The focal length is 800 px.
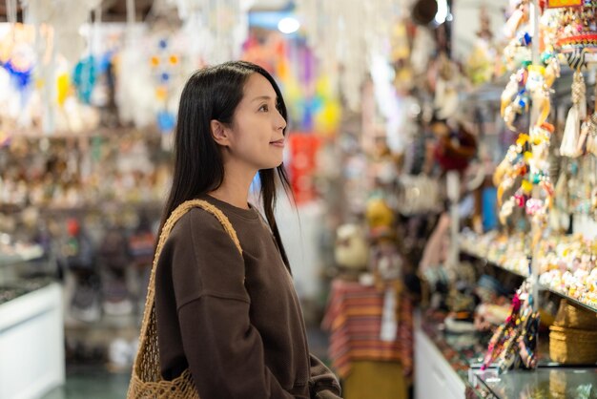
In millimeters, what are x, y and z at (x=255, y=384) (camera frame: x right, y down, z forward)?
(-91, 385, 1670)

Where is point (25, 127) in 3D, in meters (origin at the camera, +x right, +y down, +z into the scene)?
(-2.10, -0.55, 6.16)

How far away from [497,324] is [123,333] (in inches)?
158

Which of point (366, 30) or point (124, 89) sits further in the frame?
point (124, 89)

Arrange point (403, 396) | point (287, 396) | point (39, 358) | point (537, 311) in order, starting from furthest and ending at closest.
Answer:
point (39, 358) → point (403, 396) → point (537, 311) → point (287, 396)

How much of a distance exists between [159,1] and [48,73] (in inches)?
83.6

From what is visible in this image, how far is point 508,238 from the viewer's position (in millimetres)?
3664

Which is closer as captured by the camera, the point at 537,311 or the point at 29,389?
the point at 537,311

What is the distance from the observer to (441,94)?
463 centimetres

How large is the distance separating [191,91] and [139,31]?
437cm

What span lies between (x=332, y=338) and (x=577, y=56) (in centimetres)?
302

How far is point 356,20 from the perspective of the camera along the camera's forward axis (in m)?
4.75

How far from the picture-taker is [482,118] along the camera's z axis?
14.6 feet

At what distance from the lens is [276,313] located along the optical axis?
182 cm

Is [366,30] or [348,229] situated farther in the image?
[348,229]

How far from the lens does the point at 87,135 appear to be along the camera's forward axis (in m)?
6.36

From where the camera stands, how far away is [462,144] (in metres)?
4.24

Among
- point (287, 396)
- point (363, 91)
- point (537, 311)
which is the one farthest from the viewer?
point (363, 91)

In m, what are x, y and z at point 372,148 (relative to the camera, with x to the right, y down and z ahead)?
(0.64, -0.44, 6.92)

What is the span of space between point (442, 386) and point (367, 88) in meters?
4.64

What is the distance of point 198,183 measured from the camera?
1888 millimetres

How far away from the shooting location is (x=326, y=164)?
8.80 metres

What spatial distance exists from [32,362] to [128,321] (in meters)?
1.13
